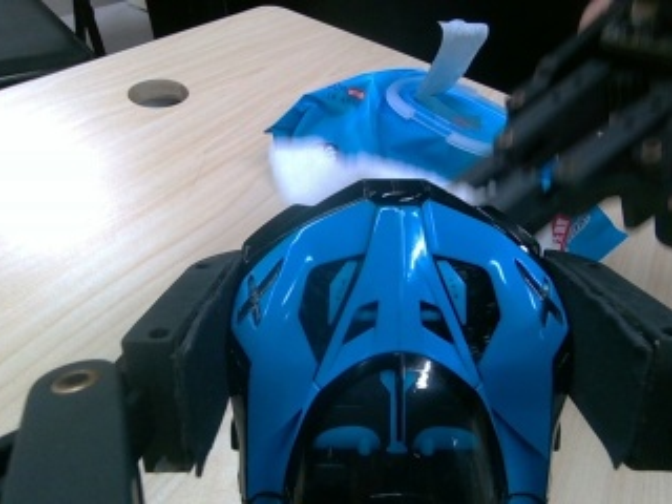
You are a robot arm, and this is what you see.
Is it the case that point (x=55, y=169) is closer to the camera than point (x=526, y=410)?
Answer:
Nope.
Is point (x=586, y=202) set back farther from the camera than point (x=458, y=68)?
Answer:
Nope.
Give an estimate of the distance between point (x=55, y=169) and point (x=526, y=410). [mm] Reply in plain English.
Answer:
Roughly 338 mm in a straight line.
